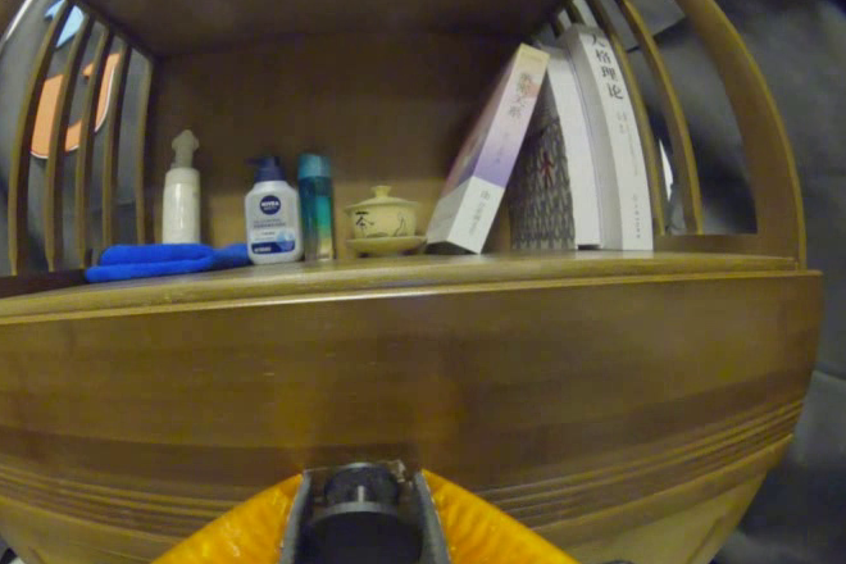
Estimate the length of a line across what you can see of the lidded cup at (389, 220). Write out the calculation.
Physical size ≈ 7.0 cm
Edges: (350, 223), (418, 219)
Size in pixels = √((418 - 350)² + (223 - 219)²) = 68 px
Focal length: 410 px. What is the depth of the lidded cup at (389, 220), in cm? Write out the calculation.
Distance from the camera = focal length · physical size / size in pixels = 410 · 7.0 / 68 = 42.2 cm
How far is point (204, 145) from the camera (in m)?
0.46
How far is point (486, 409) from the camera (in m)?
0.14
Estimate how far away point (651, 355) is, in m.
0.14
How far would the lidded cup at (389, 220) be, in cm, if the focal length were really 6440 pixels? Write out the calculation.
Distance from the camera = focal length · physical size / size in pixels = 6440 · 7.0 / 68 = 662.9 cm
